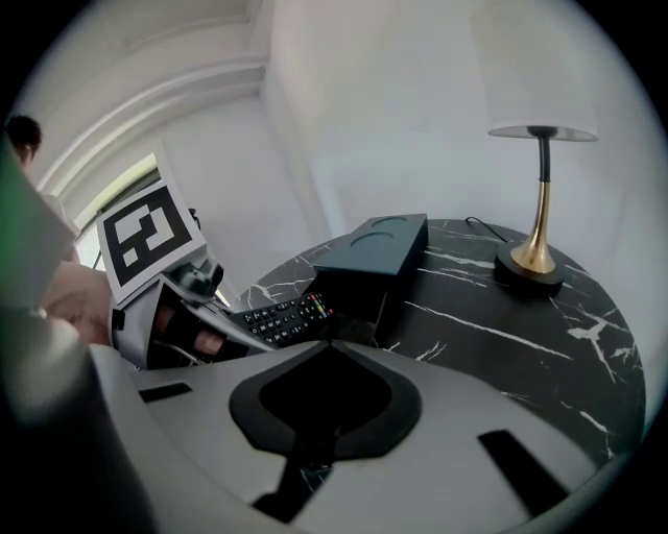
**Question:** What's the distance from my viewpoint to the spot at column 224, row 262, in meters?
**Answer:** 1.258 meters

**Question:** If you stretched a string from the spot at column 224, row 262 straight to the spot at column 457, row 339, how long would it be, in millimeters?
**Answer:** 1599 millimeters

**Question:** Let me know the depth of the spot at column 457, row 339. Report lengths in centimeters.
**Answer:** 14.7 centimeters

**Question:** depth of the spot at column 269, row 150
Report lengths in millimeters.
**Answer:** 1167 millimeters

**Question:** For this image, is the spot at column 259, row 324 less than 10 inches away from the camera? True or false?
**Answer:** true

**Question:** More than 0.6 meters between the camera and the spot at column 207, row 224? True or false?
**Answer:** true

